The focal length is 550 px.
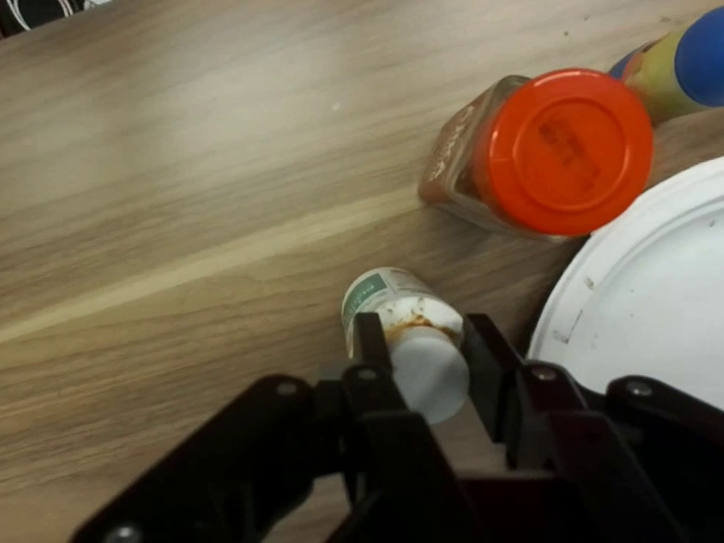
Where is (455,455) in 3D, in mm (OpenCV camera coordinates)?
(45, 89, 271)

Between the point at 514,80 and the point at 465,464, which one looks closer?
the point at 514,80

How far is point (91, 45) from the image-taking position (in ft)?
0.789

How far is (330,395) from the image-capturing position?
0.414 ft

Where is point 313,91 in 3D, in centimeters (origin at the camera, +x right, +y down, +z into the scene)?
(-2.2, -8.0, 24.7)

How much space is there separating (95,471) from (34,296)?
92mm

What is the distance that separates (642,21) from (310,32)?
0.144 metres

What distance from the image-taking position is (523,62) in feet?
0.816

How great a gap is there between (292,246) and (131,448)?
0.128m

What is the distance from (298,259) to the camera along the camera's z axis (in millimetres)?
256

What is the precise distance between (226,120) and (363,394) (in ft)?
0.562

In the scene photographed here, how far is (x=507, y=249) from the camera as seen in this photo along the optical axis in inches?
10.20

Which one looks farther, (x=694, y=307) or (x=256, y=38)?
(x=694, y=307)

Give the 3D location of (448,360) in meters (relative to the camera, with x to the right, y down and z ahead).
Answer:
(0.025, 0.026, 0.163)

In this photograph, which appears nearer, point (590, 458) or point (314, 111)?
point (590, 458)

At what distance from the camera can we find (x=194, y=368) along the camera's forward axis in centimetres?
26.1

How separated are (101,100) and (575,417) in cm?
23.4

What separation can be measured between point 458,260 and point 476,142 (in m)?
0.104

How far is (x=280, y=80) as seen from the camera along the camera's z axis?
0.245 meters

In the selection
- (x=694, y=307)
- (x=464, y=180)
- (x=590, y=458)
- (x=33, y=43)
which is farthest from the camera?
(x=694, y=307)

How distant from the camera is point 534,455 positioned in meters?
0.112

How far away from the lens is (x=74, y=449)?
0.264 m

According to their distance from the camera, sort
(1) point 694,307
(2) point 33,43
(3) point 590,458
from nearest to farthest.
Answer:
(3) point 590,458, (2) point 33,43, (1) point 694,307
